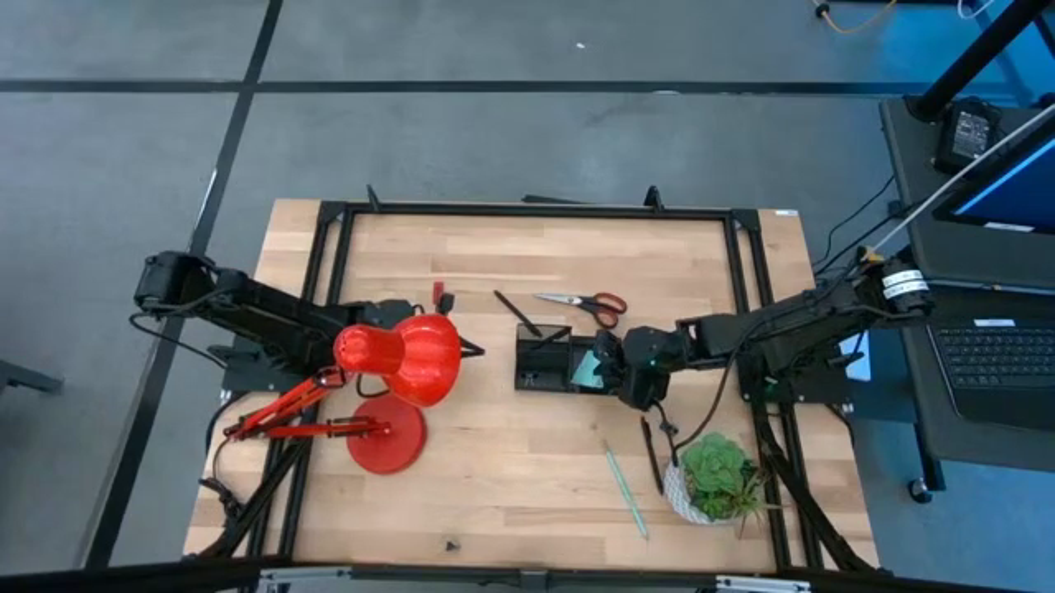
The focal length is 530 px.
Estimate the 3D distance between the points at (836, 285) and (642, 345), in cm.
27.4
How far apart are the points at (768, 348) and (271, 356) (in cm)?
87.2
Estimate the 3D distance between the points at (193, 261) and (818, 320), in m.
0.87
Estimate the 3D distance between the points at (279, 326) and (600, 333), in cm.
54.6
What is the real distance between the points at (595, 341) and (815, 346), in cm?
35.0
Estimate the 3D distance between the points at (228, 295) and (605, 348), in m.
0.57
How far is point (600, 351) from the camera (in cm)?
87.7
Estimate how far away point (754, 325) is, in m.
0.77
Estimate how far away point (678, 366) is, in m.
0.85
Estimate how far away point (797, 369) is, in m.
0.91
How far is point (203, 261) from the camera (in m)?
0.72
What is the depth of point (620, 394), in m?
0.88
